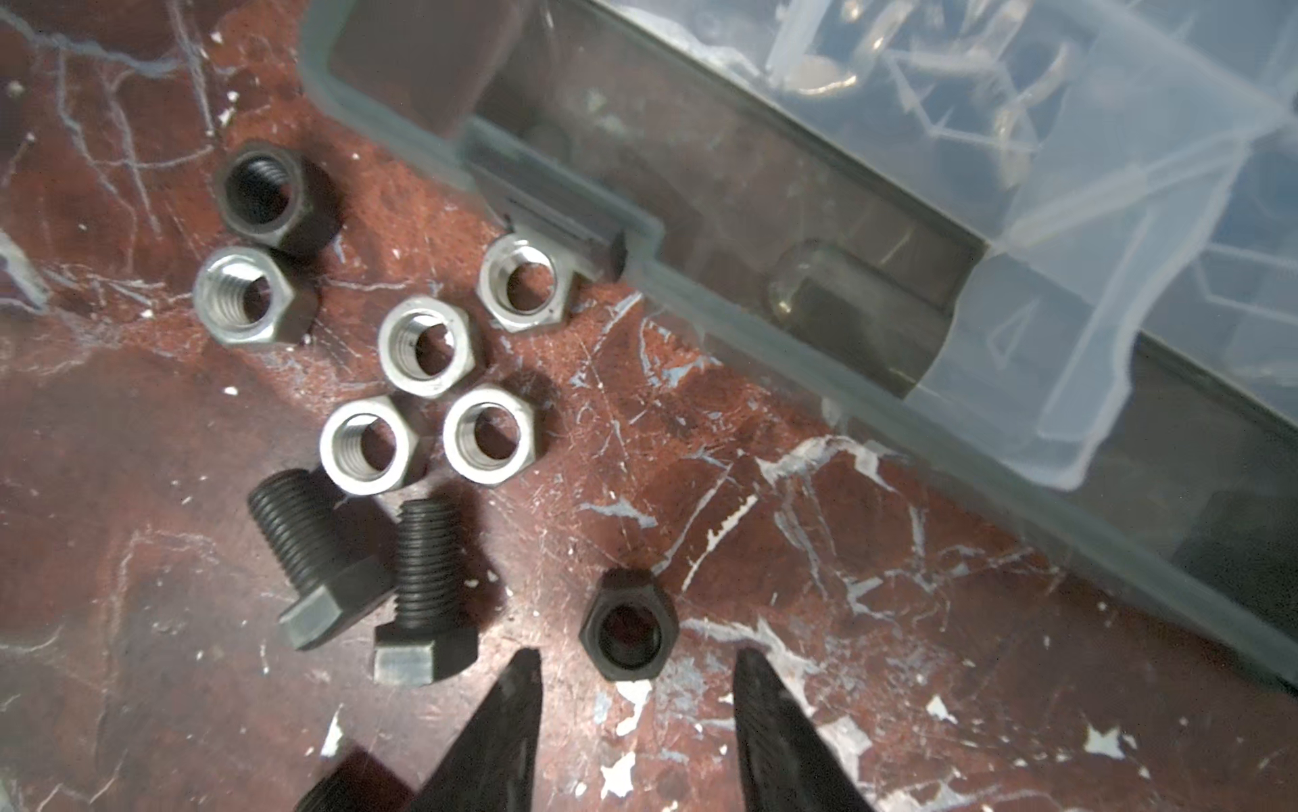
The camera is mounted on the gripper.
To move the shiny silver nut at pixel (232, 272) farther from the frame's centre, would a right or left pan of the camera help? Right
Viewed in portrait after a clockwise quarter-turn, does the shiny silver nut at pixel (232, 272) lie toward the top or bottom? Top
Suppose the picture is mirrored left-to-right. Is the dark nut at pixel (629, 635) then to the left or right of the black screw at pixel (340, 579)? Left
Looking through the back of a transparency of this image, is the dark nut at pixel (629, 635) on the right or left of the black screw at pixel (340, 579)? Left
